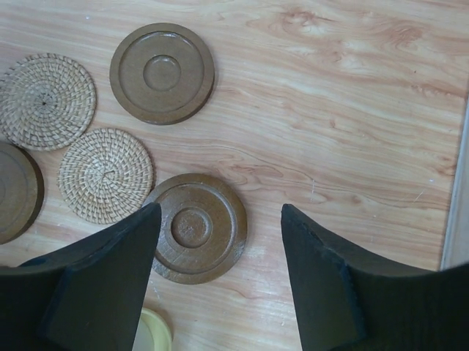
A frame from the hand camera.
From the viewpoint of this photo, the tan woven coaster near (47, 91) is 30.5 cm away.
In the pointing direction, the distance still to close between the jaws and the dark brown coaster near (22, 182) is 9.8 cm.
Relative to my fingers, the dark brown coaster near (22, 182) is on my left.
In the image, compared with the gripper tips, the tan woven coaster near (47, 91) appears higher.
